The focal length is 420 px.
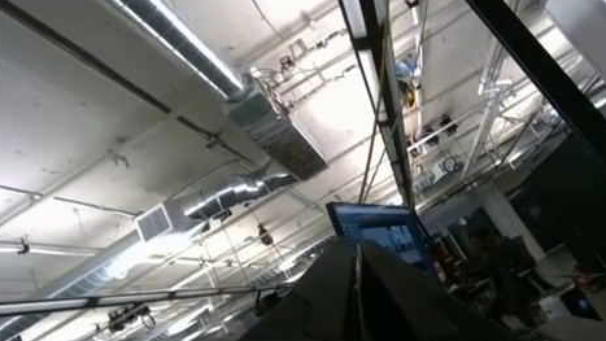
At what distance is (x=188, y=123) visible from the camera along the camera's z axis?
318.0 cm

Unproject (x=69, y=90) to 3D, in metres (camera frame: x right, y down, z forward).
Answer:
(-1.339, -0.460, 2.453)

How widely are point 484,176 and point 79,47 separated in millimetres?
4253

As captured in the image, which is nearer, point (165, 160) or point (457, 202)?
point (165, 160)

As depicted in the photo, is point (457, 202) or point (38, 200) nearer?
point (38, 200)

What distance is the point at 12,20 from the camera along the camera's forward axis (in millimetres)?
1983

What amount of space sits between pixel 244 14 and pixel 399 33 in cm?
127.7

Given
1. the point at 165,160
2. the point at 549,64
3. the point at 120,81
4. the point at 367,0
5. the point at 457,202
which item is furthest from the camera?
the point at 457,202

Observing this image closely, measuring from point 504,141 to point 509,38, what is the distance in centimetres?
477.1

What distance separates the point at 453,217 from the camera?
4727 mm

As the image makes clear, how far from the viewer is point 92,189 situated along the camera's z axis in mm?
3304

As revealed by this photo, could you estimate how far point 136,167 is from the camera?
334.7 centimetres

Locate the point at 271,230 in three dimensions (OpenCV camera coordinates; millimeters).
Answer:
(-395, 764, 5369)

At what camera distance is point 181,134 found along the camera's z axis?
3259 mm

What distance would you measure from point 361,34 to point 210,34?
102.5 centimetres

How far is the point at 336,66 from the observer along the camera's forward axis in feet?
10.681

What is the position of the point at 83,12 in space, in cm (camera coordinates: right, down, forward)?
(-107.7, -77.7, 210.8)

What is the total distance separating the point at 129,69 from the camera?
8.301 ft

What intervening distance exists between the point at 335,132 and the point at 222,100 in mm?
1474

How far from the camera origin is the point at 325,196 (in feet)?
16.946

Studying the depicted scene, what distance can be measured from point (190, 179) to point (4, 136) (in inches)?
60.29

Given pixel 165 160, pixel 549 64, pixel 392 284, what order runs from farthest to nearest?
pixel 165 160
pixel 549 64
pixel 392 284

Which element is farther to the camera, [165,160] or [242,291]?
[242,291]
